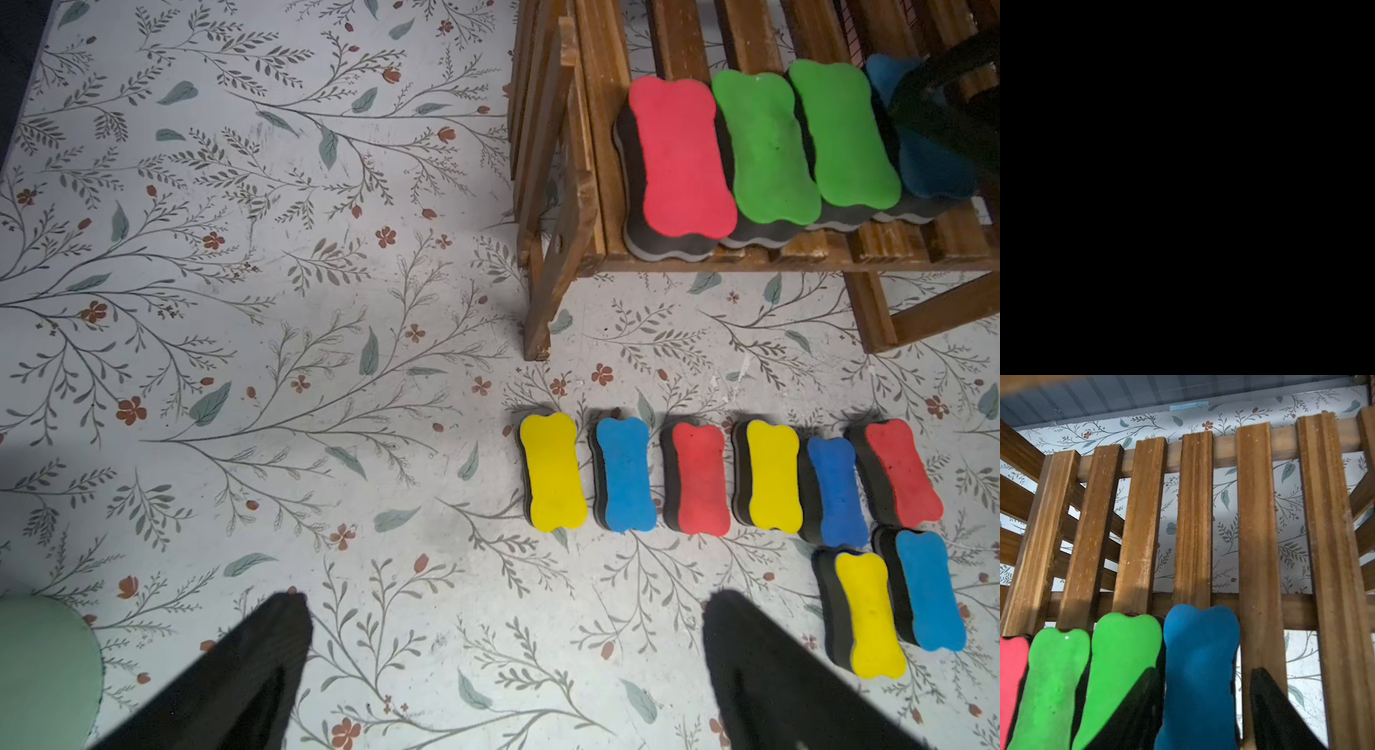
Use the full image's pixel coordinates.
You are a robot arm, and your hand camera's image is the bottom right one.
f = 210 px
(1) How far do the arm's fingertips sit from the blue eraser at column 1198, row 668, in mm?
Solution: 6 millimetres.
